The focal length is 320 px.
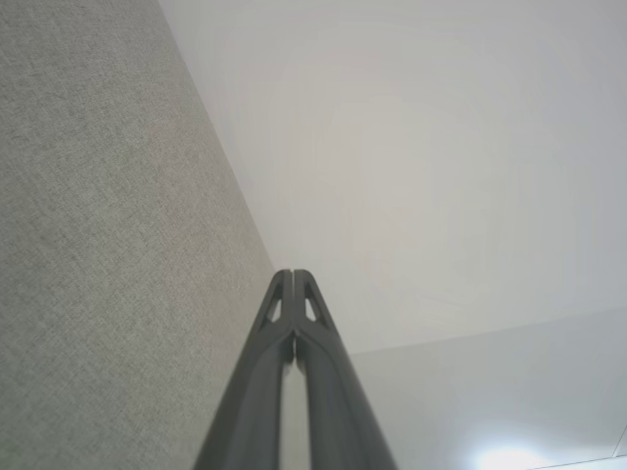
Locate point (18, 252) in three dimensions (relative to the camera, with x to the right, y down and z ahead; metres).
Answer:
(-0.137, 0.009, 0.139)

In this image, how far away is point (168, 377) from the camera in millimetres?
212

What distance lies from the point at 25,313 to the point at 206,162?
23.4cm

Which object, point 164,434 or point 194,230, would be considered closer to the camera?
point 164,434

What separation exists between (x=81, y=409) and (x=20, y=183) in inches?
4.59

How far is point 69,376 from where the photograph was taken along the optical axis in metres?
0.15

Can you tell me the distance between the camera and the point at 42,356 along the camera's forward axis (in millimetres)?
142

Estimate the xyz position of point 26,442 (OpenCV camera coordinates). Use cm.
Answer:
(-12.6, 9.2, 13.1)

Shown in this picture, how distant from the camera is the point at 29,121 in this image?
0.15m

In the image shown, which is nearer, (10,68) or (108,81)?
(10,68)

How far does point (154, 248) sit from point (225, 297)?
97 millimetres

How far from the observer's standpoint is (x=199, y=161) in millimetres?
325

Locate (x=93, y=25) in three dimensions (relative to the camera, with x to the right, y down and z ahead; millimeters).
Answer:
(-161, -154, 216)

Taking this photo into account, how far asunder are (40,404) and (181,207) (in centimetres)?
16.5

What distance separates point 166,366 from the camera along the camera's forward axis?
0.698ft

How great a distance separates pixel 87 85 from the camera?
0.20 metres

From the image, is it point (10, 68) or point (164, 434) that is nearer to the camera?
point (10, 68)

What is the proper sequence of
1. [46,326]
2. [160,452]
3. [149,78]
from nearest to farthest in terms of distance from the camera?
1. [46,326]
2. [160,452]
3. [149,78]

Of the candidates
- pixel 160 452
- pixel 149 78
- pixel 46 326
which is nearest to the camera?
pixel 46 326

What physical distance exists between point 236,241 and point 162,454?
0.682 ft

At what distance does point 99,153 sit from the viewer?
0.19 m

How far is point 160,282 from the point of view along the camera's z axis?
0.737 ft

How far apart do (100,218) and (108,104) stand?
87mm
